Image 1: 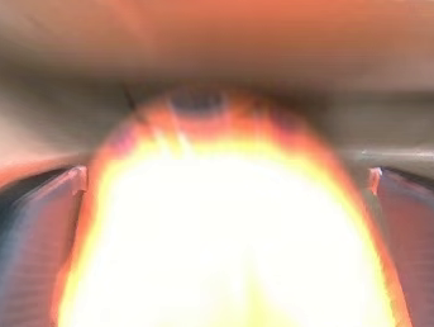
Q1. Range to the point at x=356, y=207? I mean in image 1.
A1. About 11.6 centimetres from the camera.

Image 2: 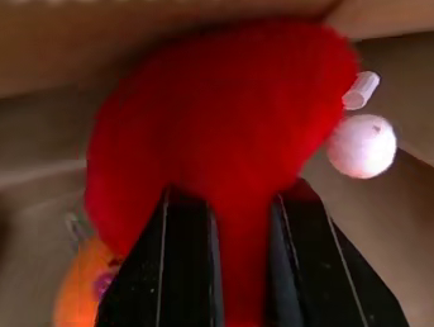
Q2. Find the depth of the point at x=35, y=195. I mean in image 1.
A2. The camera is 7.7 centimetres from the point at x=35, y=195.

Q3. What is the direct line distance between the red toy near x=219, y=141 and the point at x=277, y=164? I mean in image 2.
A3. 1.0 centimetres or so.

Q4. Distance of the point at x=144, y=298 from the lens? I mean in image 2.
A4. The camera is 6.5 centimetres from the point at x=144, y=298.

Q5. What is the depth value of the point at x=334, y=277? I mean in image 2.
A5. Close to 6.8 centimetres.

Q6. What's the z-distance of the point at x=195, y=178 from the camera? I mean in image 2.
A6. Looks like 8.0 centimetres.

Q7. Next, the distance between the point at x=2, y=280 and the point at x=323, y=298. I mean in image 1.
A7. It's about 6.2 centimetres.

